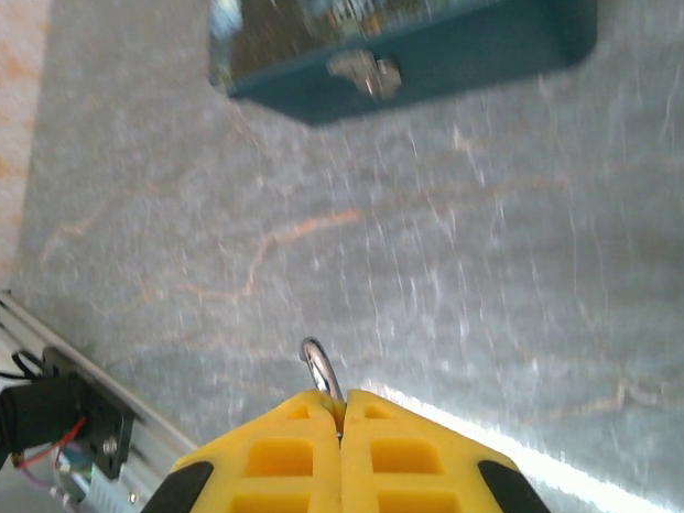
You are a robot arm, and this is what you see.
Q1. Depth-wise, the surface at (47, 69) or the surface at (639, 77): which comes first?
A) the surface at (47, 69) B) the surface at (639, 77)
A1. B

Q2. Which is the far one, the small metal latch at (362, 71) or the surface at (354, 193)?
A) the small metal latch at (362, 71) B) the surface at (354, 193)
A2. B

Q3. How far apart, point to point, are the small metal latch at (362, 71) and the surface at (4, 145)?
A) 0.649 m B) 0.377 m C) 0.219 m D) 1.118 m
A3. A

